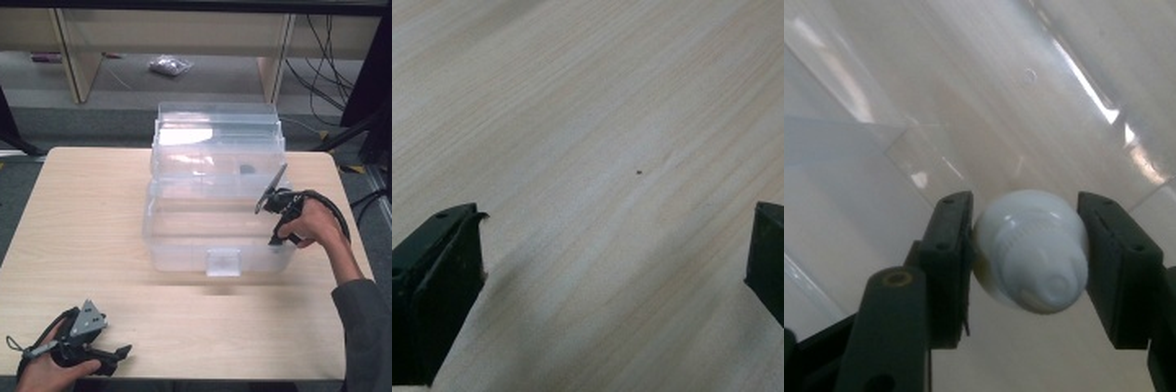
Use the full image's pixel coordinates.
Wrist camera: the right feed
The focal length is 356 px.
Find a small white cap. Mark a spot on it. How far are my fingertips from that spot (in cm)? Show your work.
Where the fingertips would meet: at (1018, 216), depth ≈ 11.2 cm
Small white cap: at (1031, 249), depth ≈ 7.6 cm
Forward = object depth - fingertip depth = 7.6 - 11.2 = -3.6 cm
Right of the fingertips ≈ 0.0 cm
Down from the fingertips ≈ 0.5 cm
Total distance = √(forward² + right² + down²) = √((-3.6)² + 0.0² + 0.5²) = 3.6 cm
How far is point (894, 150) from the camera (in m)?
0.160
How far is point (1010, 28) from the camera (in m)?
0.148
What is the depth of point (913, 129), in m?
0.158
